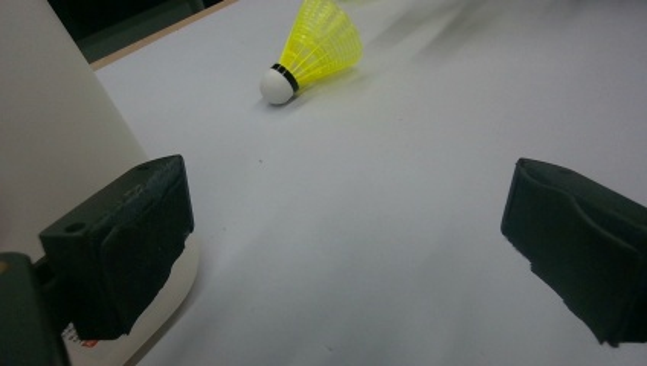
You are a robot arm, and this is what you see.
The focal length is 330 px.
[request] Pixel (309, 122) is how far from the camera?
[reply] It's 23.7 cm away.
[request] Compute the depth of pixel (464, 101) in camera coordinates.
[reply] Looks like 22.8 cm.
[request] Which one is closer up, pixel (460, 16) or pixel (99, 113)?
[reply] Pretty sure it's pixel (99, 113).
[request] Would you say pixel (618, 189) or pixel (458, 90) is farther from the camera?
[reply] It would be pixel (458, 90).
